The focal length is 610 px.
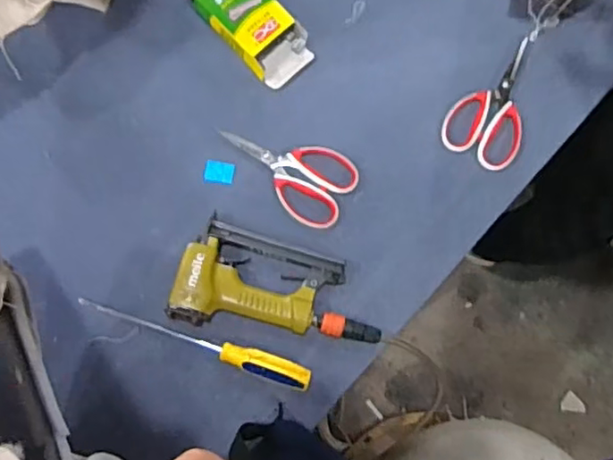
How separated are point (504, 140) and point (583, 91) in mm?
138

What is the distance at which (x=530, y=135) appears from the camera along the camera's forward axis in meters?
0.84

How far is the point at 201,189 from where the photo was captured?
0.78 meters

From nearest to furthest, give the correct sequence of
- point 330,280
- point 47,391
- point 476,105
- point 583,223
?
point 47,391 → point 330,280 → point 476,105 → point 583,223

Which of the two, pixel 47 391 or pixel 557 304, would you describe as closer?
pixel 47 391

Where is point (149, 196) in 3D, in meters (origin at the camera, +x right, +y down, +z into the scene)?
(-0.200, -0.041, 0.773)

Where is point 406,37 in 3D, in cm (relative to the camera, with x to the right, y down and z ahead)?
(13.2, -25.4, 85.8)

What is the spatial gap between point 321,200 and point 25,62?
421 millimetres

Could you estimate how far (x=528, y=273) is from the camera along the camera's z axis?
1.59 meters

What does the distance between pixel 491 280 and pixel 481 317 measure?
101mm

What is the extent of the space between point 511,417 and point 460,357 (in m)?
0.20

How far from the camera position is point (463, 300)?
5.119 ft

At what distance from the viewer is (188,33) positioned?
817 millimetres

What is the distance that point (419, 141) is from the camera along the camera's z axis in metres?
0.82

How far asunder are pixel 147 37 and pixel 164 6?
4.7cm

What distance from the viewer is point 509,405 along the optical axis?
1.53 m

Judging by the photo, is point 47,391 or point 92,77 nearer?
point 47,391

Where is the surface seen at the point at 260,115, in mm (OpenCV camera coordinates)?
(-61, -146, 806)

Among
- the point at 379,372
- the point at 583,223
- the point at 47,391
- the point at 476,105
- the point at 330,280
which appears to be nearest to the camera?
the point at 47,391

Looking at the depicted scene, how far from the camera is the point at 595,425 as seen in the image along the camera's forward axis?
1.56 meters

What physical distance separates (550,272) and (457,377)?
1.172 feet

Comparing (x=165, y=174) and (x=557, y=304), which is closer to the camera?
(x=165, y=174)

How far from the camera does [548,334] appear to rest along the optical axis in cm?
157.8
